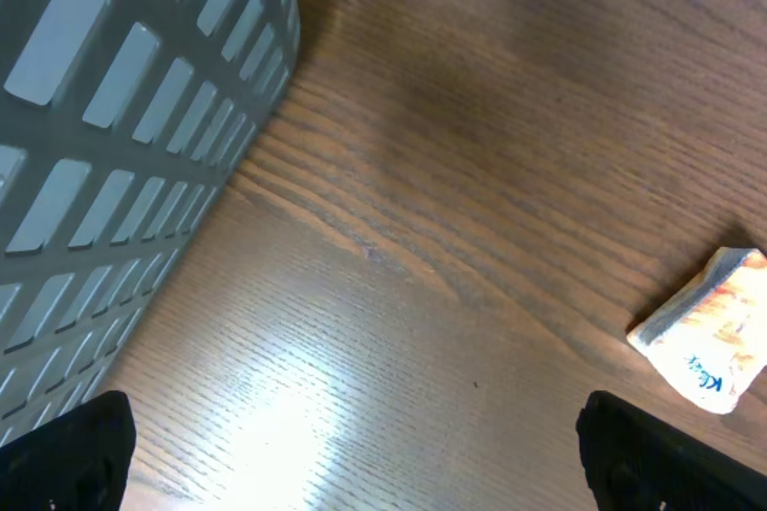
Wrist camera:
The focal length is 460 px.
Depth-wise, along the approach, the grey slatted basket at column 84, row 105 lies in front of the fingers by 4.9 cm.
With respect to the fingers, the grey slatted basket is located on the left.
To reach the crinkled snack bag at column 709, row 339, the hand has to go right.
In the wrist view, the vertical jog that puts the tool tip in line with the grey slatted basket is 5.6 cm up.
In the pointing direction, the distance still to close between the jaws and the crinkled snack bag is 11.9 cm.
